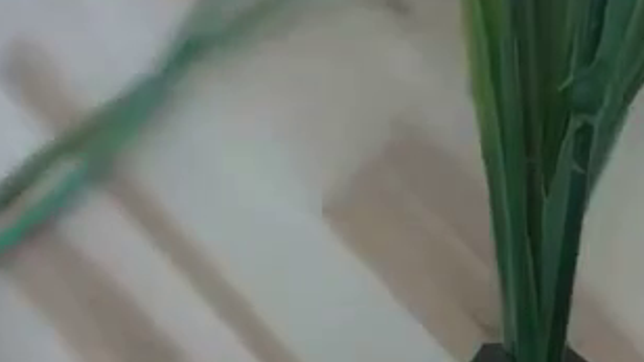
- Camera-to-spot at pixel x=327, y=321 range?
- 196 mm
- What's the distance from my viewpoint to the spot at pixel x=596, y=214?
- 172 mm
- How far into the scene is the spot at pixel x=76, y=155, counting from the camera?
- 222 mm
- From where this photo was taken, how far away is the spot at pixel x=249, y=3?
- 205 mm
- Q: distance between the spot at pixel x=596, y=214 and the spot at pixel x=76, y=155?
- 153 mm
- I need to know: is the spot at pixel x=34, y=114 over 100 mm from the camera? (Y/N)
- Y
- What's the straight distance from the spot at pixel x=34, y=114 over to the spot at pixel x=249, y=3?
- 75 mm
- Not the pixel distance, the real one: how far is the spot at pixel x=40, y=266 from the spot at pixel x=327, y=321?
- 92 mm
